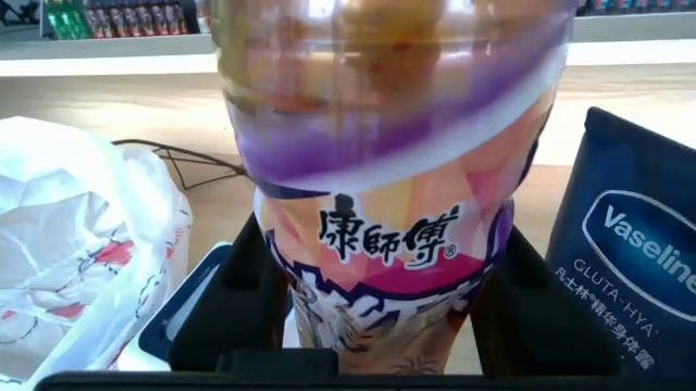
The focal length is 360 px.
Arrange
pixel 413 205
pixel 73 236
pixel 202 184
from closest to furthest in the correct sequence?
1. pixel 413 205
2. pixel 73 236
3. pixel 202 184

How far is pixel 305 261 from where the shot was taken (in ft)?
0.25

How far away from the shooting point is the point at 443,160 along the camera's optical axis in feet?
0.20

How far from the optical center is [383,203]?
6.5cm

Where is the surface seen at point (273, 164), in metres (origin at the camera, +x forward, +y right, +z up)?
(0.068, -0.014, 0.006)

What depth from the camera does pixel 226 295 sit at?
0.262 ft

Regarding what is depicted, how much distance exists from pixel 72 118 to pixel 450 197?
70.4 cm

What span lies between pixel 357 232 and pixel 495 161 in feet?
0.09

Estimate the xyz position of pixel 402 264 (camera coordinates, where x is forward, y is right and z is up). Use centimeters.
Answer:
(7.2, 1.1, -1.4)

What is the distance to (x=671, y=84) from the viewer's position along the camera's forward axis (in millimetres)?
370

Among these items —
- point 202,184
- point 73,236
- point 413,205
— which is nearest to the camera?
point 413,205

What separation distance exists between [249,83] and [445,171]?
1.46 inches

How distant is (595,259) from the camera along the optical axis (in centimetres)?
13.7

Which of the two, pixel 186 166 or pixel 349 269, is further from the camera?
pixel 186 166

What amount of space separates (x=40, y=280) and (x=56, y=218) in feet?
0.29

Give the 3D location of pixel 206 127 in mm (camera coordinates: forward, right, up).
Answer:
(541, -209, 100)

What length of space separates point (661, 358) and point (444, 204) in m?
0.11

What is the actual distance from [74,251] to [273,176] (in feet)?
1.45

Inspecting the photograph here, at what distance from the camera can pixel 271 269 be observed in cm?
8.8

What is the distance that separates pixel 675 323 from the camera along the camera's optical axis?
0.369 ft

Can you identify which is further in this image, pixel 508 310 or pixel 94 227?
pixel 94 227

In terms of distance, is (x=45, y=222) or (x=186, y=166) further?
(x=186, y=166)

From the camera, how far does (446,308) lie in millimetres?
82
